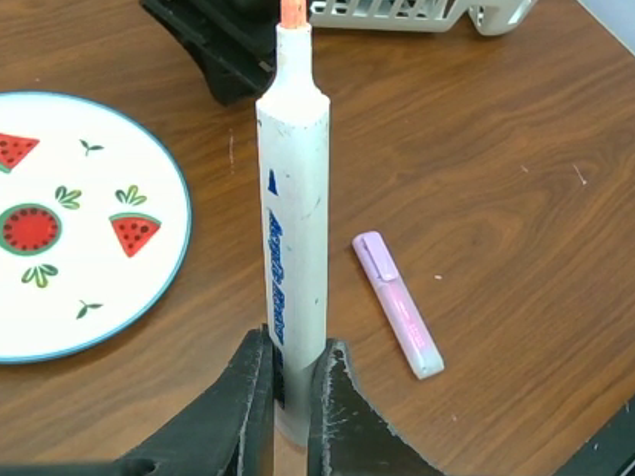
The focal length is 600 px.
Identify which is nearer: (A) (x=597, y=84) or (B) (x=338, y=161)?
(B) (x=338, y=161)

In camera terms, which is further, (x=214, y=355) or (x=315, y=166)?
(x=214, y=355)

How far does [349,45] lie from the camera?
0.584 metres

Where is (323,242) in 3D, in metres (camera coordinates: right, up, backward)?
(0.001, -0.001, -0.115)

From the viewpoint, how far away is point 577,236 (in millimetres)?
531

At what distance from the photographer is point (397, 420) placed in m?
0.401

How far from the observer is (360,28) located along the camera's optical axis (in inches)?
22.96

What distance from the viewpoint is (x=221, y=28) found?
1.307ft

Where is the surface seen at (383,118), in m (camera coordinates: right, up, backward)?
(0.060, 0.108, -0.544)

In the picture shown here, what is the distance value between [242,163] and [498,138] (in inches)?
9.94

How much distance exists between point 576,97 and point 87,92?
48.9cm

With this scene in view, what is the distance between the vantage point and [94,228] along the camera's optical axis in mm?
409

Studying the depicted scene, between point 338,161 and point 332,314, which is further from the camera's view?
point 338,161

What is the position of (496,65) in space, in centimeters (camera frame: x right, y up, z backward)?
(18.9, 18.3, -62.8)

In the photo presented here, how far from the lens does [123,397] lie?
365mm

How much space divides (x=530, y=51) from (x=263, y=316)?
448 mm

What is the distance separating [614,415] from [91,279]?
0.395 m

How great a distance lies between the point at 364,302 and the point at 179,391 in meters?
0.147

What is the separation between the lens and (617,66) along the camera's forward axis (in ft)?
2.255

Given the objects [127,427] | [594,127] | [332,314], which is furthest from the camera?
[594,127]

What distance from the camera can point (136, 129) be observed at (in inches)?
17.53

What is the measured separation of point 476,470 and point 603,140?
1.267 feet

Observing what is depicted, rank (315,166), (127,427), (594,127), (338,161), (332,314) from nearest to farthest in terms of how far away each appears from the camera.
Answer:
(315,166) < (127,427) < (332,314) < (338,161) < (594,127)
